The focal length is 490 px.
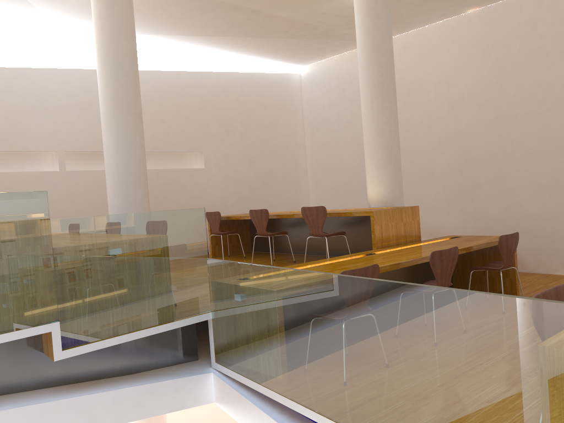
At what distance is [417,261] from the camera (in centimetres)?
397

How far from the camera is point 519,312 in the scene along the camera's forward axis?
166cm

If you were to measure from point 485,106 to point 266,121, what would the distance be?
145 inches

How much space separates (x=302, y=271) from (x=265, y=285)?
0.39m

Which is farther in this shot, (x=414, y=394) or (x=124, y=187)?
(x=124, y=187)

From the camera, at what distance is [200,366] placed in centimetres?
367

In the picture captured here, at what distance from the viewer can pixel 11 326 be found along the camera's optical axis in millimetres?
2687

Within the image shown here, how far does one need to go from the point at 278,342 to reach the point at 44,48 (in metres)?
5.58

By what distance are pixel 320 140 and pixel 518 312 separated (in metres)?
7.44

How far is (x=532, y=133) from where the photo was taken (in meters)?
6.05

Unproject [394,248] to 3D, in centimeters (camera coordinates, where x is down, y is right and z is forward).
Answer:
(36, 109, 475)

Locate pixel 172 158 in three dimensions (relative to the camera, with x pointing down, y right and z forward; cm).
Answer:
(-83, -173, 771)

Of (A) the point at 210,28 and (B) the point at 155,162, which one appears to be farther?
(B) the point at 155,162

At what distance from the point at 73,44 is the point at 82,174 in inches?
70.6

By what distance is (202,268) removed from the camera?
3562 millimetres

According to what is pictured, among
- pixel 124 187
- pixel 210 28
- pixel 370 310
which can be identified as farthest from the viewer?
pixel 210 28

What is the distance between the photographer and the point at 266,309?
2974 mm

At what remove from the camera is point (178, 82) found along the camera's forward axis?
757 cm

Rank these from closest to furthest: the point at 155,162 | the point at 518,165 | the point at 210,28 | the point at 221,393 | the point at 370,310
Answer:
1. the point at 370,310
2. the point at 221,393
3. the point at 518,165
4. the point at 210,28
5. the point at 155,162

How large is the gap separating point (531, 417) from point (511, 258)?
10.4 ft

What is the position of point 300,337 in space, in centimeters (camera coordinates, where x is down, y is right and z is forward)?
(70, 10, 271)

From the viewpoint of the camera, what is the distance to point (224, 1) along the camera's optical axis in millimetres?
5935

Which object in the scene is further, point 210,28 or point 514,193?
point 210,28
